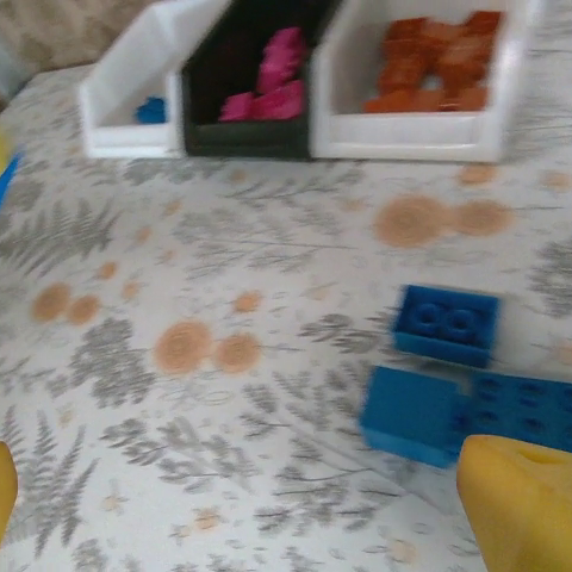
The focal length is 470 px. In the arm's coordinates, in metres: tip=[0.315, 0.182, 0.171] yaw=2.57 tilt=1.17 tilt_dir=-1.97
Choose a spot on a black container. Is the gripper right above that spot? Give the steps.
Black container: at (221, 70)
Spot straight below the gripper: below the image
Offset right in the image: about -0.041 m
Offset up in the image: about 0.374 m
Image right, in the arm's axes = (cos(yaw), sin(yaw)) = (cos(2.57), sin(2.57)) = (-0.841, 0.541)
Image up, in the arm's axes = (-sin(yaw), cos(yaw)) = (-0.541, -0.841)
Move = offset right * image right + offset up * image up = -0.041 * (-0.841, 0.541) + 0.374 * (-0.541, -0.841) = (-0.168, -0.337) m
New position = tip + move = (0.315, 0.182) + (-0.168, -0.337) = (0.147, -0.155) m
Distance to move = sqrt((-0.168)^2 + (-0.337)^2) = 0.377 m
Lined up (within 0.02 m)? 0.377 >= 0.02, so no
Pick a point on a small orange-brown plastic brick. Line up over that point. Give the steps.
Small orange-brown plastic brick: at (403, 74)
Spot straight below the gripper: below the image
Offset right in the image: about 0.099 m
Offset up in the image: about 0.322 m
Image right, in the arm's axes = (cos(yaw), sin(yaw)) = (cos(2.57), sin(2.57)) = (-0.841, 0.541)
Image up, in the arm's axes = (-sin(yaw), cos(yaw)) = (-0.541, -0.841)
Move = offset right * image right + offset up * image up = 0.099 * (-0.841, 0.541) + 0.322 * (-0.541, -0.841) = (-0.257, -0.217) m
New position = tip + move = (0.315, 0.182) + (-0.257, -0.217) = (0.058, -0.035) m
Distance to move = sqrt((-0.257)^2 + (-0.217)^2) = 0.336 m
Lined up already (within 0.02 m)? 0.336 >= 0.02, so no
